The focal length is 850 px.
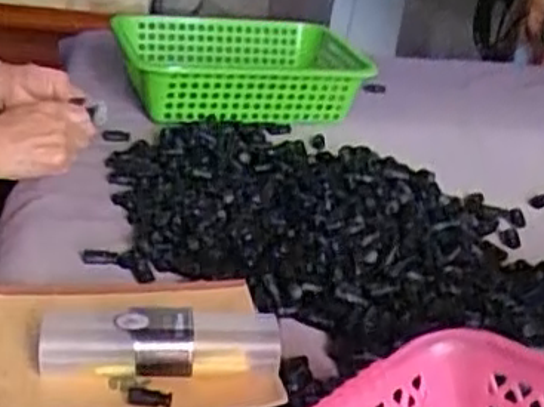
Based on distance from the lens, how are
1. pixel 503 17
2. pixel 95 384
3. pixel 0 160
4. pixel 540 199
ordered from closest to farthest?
1. pixel 95 384
2. pixel 0 160
3. pixel 540 199
4. pixel 503 17

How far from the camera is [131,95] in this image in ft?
3.17

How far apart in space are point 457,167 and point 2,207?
634mm

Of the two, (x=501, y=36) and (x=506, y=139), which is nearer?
(x=506, y=139)

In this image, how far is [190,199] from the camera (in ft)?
2.55

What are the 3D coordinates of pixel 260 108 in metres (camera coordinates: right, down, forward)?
(-0.014, -0.111, 0.987)

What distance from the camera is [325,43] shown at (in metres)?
1.18

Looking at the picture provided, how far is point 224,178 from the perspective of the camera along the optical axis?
2.687ft

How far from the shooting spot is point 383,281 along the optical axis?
2.213ft

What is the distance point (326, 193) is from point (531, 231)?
0.768 ft

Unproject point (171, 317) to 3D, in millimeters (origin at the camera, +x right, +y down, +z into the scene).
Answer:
(-67, 75, 557)

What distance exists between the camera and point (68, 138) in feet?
2.68

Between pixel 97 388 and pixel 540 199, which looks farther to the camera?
pixel 540 199

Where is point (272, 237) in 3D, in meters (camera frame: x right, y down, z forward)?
(0.000, 0.029, 0.723)

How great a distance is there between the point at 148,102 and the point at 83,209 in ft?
0.77

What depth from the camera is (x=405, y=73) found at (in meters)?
1.23

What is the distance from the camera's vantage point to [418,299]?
664mm

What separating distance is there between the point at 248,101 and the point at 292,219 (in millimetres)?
277

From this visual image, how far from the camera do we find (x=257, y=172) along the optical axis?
84.8 centimetres

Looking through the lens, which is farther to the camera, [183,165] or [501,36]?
[501,36]

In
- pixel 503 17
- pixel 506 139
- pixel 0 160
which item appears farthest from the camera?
pixel 503 17

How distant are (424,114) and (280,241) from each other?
20.87 inches

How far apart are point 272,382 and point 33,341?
16.0 centimetres
